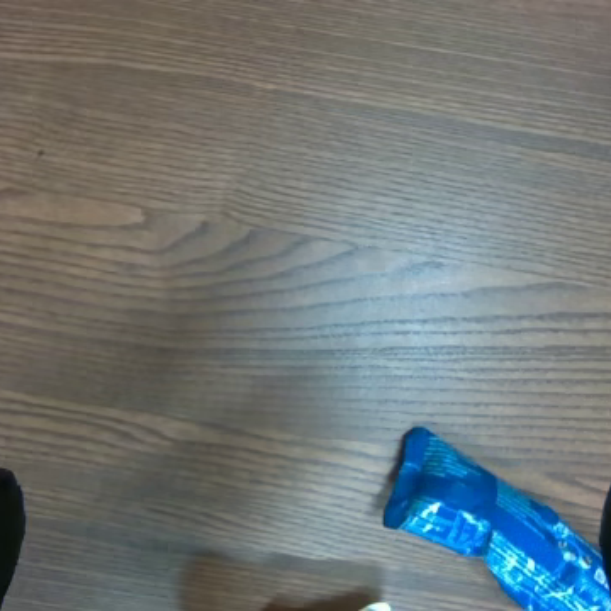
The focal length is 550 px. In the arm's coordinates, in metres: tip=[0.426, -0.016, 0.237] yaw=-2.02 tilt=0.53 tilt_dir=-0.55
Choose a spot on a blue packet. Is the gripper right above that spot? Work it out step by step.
Blue packet: at (452, 503)
Spot straight below the gripper: (280, 391)
Gap right in the image ≈ 0.098 m
Gap up in the image ≈ -0.060 m
Image right, in the arm's axes = (cos(yaw), sin(yaw)) = (cos(-2.02), sin(-2.02)) = (-0.434, -0.901)
Image up, in the arm's axes = (-sin(yaw), cos(yaw)) = (0.901, -0.434)
Move = gap right × image right + gap up × image up = 0.098 × (-0.434, -0.901) + (-0.060) × (0.901, -0.434) = (-0.097, -0.062) m
Goal = tip + move = (0.426, -0.016) + (-0.097, -0.062) = (0.329, -0.078) m
Length of the move = √((-0.097)² + (-0.062)²) = 0.115 m
Lined up (within 0.02 m)? 0.115 ≥ 0.02, so no
